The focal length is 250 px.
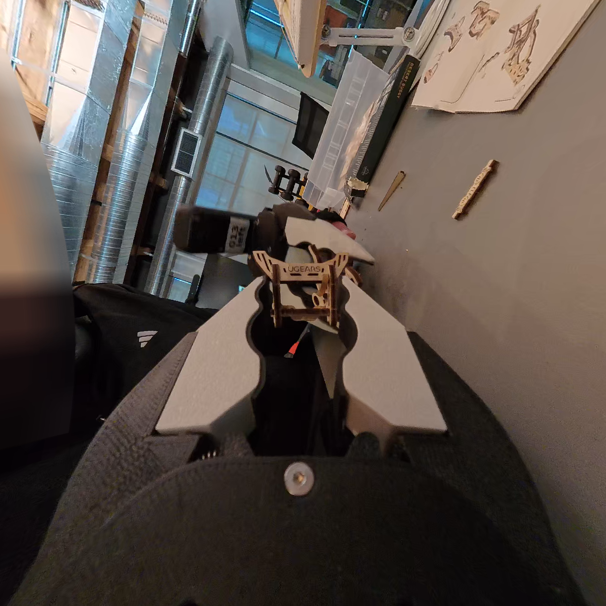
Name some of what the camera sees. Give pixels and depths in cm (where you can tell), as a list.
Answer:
- thin wooden wedge (392, 190): 28.4 cm
- model (304, 270): 14.7 cm
- black carton (387, 124): 37.3 cm
- clear plastic box (347, 131)

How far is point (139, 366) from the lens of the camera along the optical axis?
1.019 ft

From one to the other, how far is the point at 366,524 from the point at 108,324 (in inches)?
15.86

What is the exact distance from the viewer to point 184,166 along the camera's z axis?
4.252 meters

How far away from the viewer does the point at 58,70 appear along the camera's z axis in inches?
86.53

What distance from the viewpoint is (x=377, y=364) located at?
0.080 meters

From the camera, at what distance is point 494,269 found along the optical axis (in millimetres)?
114

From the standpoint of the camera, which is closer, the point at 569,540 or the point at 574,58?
the point at 569,540

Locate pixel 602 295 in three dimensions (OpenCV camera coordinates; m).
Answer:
(0.087, -0.002, 0.074)

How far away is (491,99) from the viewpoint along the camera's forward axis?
0.520 ft

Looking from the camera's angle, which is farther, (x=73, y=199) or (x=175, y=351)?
(x=73, y=199)

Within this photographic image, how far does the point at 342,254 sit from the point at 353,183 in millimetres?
317

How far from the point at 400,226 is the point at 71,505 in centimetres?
25.4

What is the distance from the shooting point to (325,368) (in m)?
0.301

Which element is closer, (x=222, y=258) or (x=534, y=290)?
(x=534, y=290)

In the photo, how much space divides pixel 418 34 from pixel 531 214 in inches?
19.39

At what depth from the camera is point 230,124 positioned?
16.070 feet

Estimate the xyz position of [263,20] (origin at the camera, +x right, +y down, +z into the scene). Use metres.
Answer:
(-0.707, -5.039, 4.537)
